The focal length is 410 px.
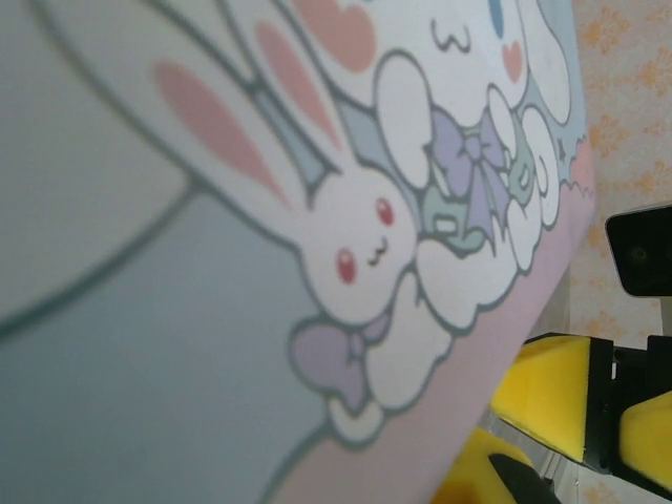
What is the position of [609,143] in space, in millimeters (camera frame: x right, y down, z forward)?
(393, -155, 577)

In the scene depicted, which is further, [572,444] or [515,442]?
[515,442]

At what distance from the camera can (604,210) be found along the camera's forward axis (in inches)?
23.35

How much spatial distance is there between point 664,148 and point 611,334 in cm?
26.5

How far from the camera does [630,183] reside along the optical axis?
1.869 ft

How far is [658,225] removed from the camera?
0.619 ft

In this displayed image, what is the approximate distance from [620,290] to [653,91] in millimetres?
270

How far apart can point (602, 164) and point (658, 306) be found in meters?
0.21

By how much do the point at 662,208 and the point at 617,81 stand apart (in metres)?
0.49

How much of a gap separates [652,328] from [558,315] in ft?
0.56

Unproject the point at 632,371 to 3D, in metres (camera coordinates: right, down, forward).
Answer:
(0.146, 0.057, 0.198)

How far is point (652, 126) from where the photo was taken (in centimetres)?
54.6

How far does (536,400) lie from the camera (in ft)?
0.59

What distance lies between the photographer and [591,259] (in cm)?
60.1

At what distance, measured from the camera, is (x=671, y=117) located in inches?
21.02

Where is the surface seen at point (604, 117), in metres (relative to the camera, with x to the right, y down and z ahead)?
(0.386, -0.192, 0.577)

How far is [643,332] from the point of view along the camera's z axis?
575 millimetres

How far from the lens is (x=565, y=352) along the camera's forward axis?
0.19 meters

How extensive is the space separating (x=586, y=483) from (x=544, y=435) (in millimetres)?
610
